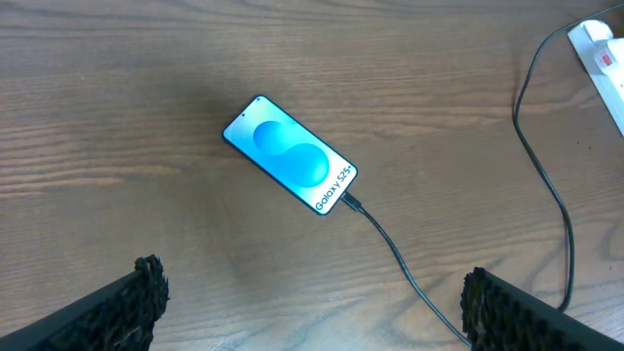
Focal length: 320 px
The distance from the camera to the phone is 14.8 inches.
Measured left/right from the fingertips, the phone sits 0.9 inches left.
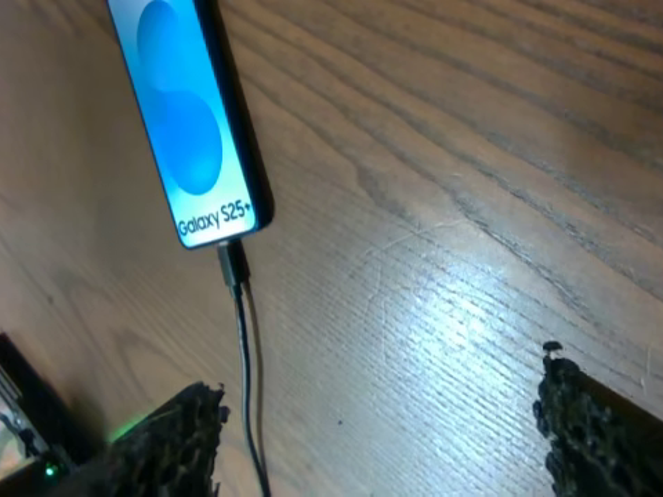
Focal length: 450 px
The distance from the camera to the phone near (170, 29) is 8.8 inches.
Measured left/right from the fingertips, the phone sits 3.8 inches left.
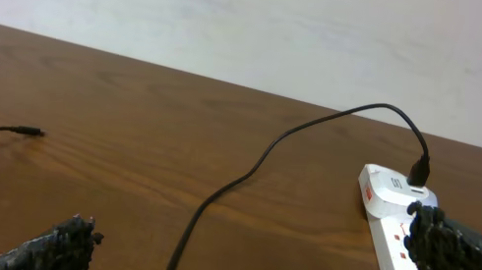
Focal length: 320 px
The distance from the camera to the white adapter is 12.9 inches.
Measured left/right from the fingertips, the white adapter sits 5.9 inches right.
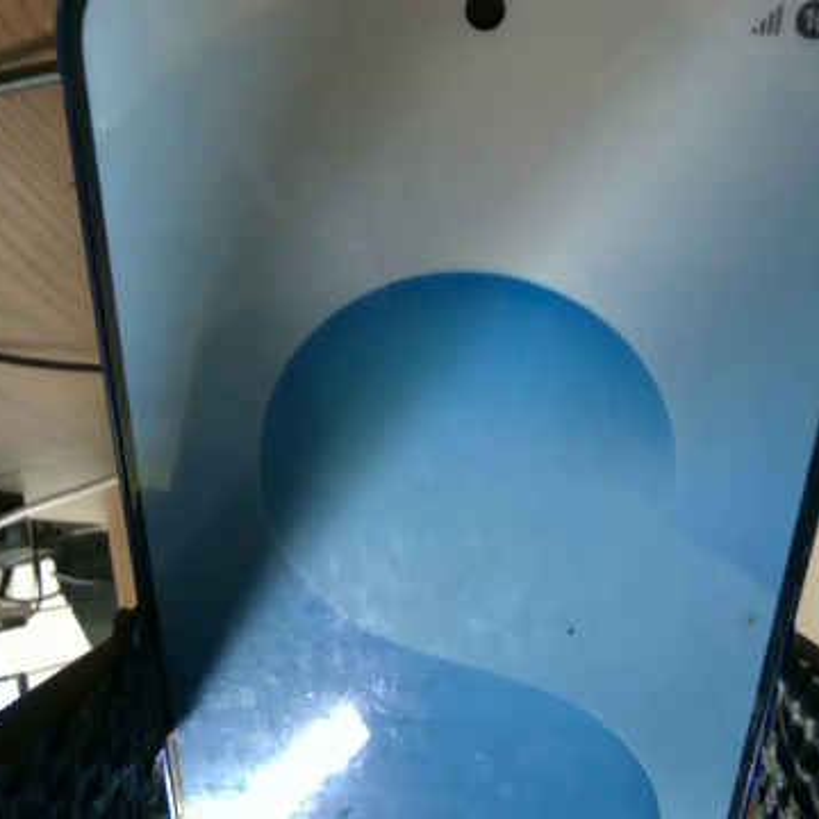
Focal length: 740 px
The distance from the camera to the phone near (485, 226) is 2.8 inches.
